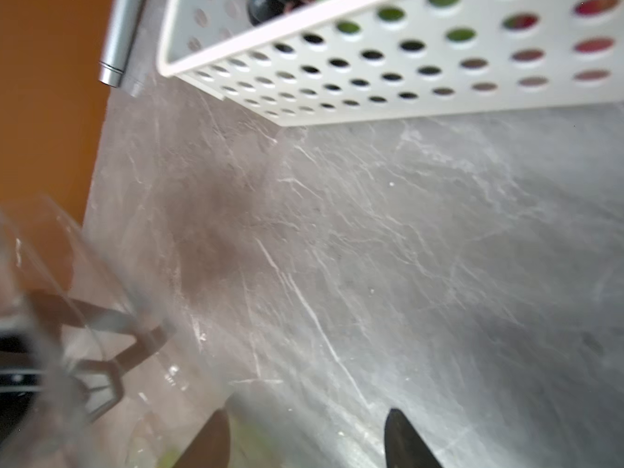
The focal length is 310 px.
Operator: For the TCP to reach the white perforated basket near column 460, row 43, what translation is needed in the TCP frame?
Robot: It's 48 mm to the right, 98 mm up and 54 mm forward.
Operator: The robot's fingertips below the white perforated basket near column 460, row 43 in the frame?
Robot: Yes.
